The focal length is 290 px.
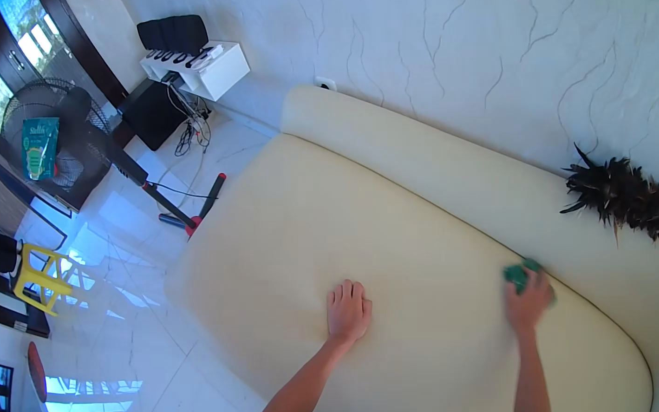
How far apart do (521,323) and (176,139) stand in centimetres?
184.9

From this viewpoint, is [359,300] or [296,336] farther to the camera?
[296,336]

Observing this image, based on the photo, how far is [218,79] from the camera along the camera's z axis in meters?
0.949

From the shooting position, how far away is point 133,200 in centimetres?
154.5

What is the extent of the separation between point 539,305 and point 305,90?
35.29 inches

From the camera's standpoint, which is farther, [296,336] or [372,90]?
[372,90]

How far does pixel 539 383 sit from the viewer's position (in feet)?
1.079

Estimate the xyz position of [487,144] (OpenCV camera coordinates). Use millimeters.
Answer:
(392, -166, 630)

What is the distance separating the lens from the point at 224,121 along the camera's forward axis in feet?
4.968

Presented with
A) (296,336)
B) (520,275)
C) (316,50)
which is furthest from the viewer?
(316,50)

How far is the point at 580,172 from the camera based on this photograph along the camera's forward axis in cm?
40.3

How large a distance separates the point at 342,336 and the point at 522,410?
0.390 m

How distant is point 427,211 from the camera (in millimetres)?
685

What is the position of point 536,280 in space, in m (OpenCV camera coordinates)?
(0.458, 0.155, 0.495)

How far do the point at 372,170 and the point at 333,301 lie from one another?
0.374 meters

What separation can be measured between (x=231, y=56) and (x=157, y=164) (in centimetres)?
98.4

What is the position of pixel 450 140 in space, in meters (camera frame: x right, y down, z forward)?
(0.313, -0.180, 0.694)

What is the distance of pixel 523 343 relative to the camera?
1.386 feet

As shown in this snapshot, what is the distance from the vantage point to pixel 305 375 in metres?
0.426

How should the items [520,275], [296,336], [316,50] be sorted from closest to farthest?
[520,275] < [296,336] < [316,50]

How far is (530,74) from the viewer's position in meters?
0.408

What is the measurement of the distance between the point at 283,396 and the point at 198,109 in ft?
5.598
